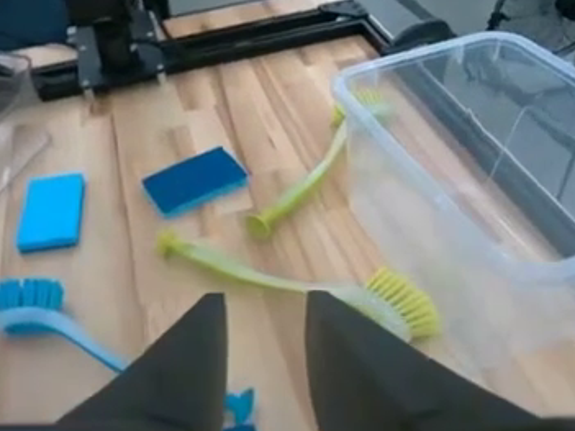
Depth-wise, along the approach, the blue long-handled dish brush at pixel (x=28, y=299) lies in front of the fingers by 329mm.
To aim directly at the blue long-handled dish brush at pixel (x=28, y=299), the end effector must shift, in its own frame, down.
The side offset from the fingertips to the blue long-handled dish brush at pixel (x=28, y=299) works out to 183mm left.
